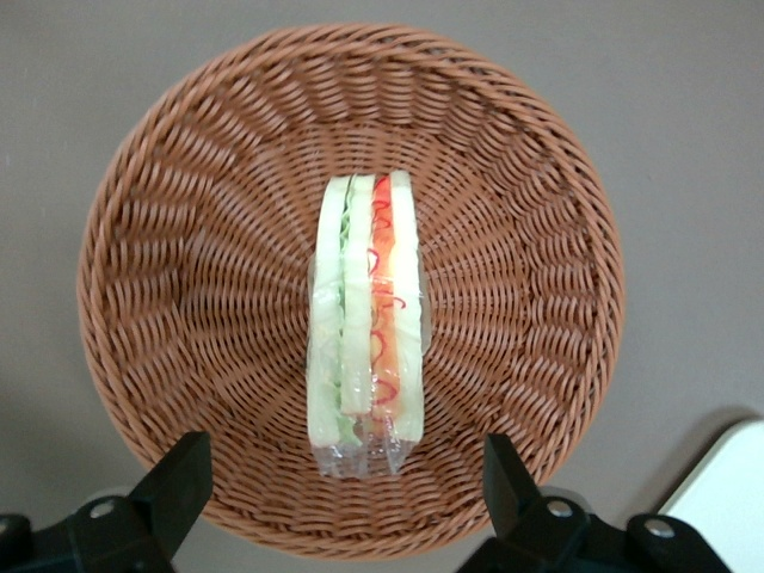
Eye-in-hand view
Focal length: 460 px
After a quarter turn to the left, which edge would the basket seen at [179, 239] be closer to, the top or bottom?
bottom
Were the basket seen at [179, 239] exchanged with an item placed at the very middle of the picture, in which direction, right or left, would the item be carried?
left
